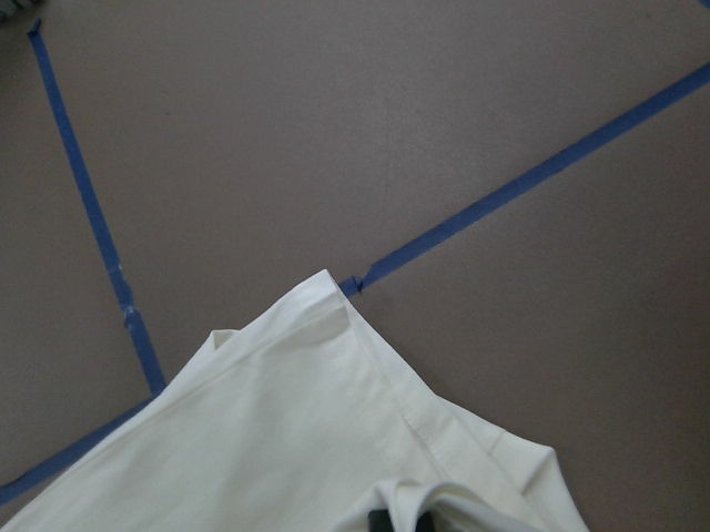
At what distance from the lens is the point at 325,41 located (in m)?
0.358

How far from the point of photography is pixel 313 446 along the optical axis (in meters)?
0.251

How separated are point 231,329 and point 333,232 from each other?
80mm

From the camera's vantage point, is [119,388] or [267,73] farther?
[267,73]

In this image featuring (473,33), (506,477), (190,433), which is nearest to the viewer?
(506,477)

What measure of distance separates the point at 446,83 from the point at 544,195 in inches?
3.88

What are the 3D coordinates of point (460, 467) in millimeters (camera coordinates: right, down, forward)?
(48, 93, 236)

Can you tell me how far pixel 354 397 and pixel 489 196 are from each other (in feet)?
0.435

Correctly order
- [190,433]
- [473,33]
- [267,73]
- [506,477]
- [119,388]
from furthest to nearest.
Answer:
[267,73] → [473,33] → [119,388] → [190,433] → [506,477]

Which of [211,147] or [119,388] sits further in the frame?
[211,147]

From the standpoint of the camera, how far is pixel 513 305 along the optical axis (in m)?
0.262

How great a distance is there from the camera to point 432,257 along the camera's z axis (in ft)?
0.920

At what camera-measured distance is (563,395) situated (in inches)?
9.53

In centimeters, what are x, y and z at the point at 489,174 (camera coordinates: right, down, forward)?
(7.6, -5.1, 29.2)

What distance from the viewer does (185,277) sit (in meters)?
0.308

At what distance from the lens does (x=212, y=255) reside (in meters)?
0.310

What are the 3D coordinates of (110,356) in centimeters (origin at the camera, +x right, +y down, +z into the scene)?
(-14.3, 5.3, 29.7)

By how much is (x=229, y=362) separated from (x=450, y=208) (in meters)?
0.149

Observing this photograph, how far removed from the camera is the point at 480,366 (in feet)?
0.834

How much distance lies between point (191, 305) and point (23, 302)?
119 mm

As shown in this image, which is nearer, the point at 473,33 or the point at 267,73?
the point at 473,33

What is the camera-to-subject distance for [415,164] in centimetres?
30.5

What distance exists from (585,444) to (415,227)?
137 millimetres
